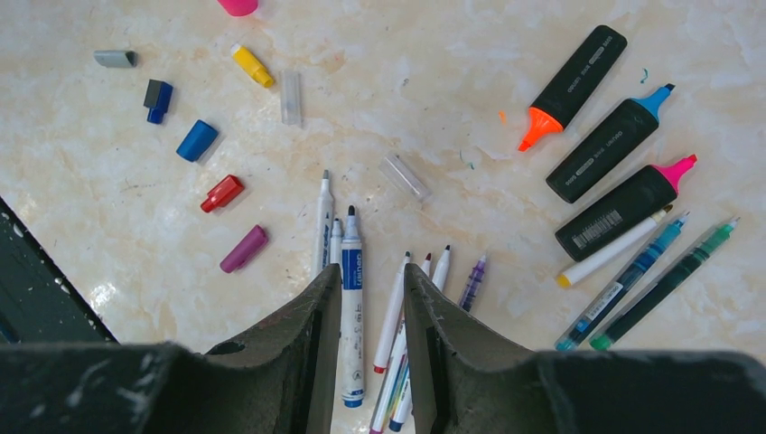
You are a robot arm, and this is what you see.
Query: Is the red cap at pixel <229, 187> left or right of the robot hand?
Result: left
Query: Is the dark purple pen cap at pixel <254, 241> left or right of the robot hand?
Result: left
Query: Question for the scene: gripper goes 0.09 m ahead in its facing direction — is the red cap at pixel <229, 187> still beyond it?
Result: yep
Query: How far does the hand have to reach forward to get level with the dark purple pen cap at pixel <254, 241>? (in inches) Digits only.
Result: 3.7
